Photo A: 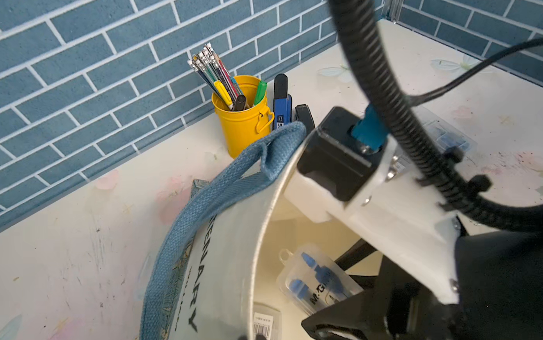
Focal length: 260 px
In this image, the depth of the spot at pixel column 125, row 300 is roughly 375 mm.
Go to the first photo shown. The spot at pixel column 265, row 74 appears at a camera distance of 666 mm.
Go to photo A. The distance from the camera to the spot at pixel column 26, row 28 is 374 mm.
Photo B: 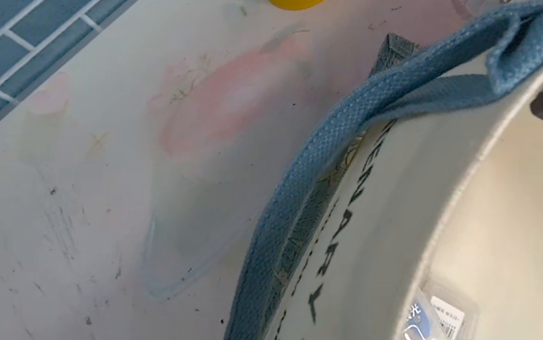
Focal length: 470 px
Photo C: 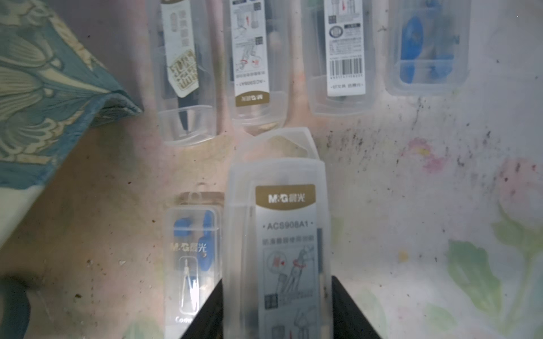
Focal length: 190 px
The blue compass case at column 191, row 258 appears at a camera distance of 141 mm.
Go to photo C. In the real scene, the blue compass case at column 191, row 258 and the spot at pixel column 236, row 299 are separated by 91 mm, point to point.
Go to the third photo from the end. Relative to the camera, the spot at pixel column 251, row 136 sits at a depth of 471 mm.
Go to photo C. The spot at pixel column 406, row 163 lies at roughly 138 mm from the camera.
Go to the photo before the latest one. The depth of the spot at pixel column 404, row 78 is 144 mm.
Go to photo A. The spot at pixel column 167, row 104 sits 562 mm from the camera.
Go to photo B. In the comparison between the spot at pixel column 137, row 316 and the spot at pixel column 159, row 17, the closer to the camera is the spot at pixel column 137, row 316.
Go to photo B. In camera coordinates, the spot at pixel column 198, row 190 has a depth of 466 mm.
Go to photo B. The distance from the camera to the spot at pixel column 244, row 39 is 500 mm.
